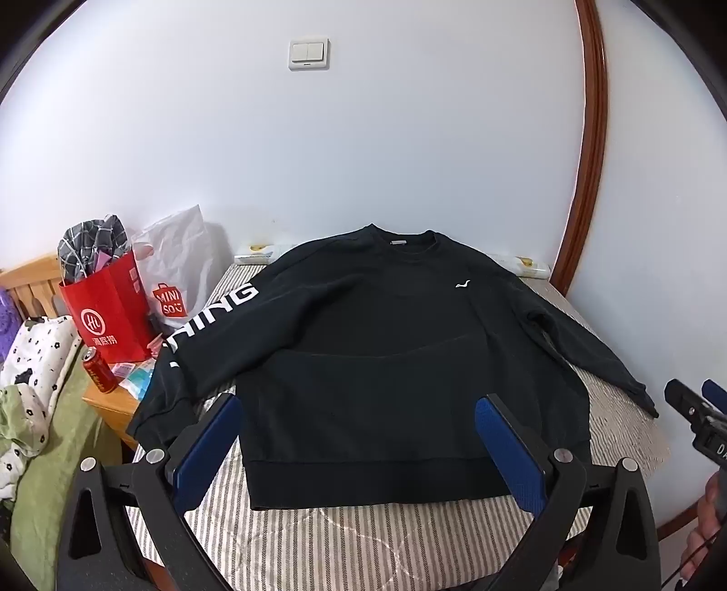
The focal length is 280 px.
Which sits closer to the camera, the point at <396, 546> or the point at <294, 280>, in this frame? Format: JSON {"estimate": "point at <396, 546>"}
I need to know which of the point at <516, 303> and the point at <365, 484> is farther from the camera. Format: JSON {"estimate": "point at <516, 303>"}
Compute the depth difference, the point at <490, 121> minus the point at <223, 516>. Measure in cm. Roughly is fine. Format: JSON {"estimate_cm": 31}
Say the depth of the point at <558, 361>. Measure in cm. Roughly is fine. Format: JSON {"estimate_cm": 40}
